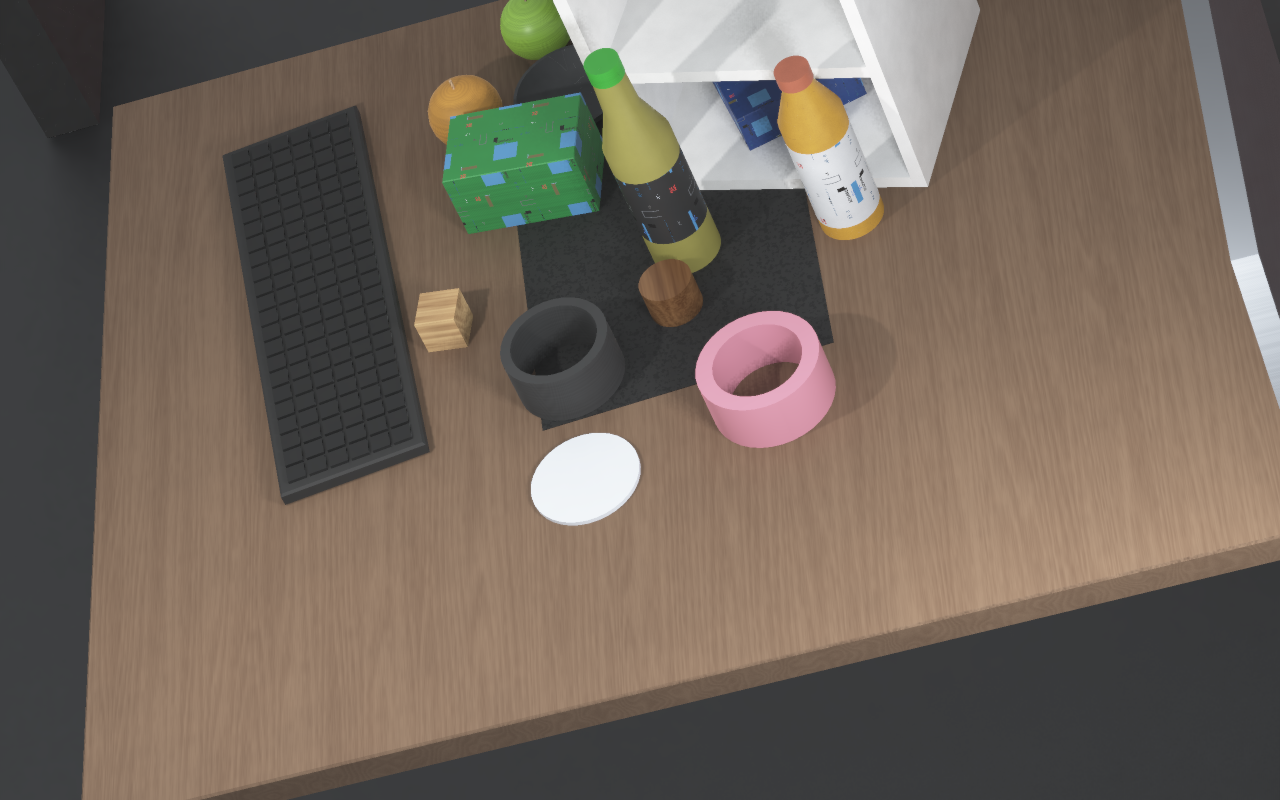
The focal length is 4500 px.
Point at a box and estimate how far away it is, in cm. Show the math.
Position in the image: (524, 163)
Edge pixels: (443, 177), (601, 149)
Span in pixels = √((601 - 443)² + (177 - 149)²) = 160 px
True span ≈ 14.0 cm
Distance from the camera = focal length · true span / span in pixels = 4500 · 14.0 / 160 = 393.8 cm
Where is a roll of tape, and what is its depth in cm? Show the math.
Position in the image: (775, 406)
Edge pixels: (707, 406), (823, 352)
Span in pixels = √((823 - 707)² + (406 - 352)²) = 128 px
True span ≈ 10.3 cm
Distance from the camera = focal length · true span / span in pixels = 4500 · 10.3 / 128 = 362.1 cm
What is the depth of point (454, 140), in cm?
388.6
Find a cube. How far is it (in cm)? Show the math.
Position in the image: (443, 320)
Edge pixels: (439, 291), (447, 349)
Span in pixels = √((447 - 439)² + (349 - 291)²) = 59 px
True span ≈ 4.9 cm
Distance from the camera = focal length · true span / span in pixels = 4500 · 4.9 / 59 = 373.7 cm
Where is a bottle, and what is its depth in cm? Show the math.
Position in the image: (826, 153)
Edge pixels: (793, 159), (854, 134)
Span in pixels = √((854 - 793)² + (159 - 134)²) = 66 px
True span ≈ 5.4 cm
Distance from the camera = focal length · true span / span in pixels = 4500 · 5.4 / 66 = 368.2 cm
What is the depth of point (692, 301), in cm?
374.6
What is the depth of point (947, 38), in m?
3.810
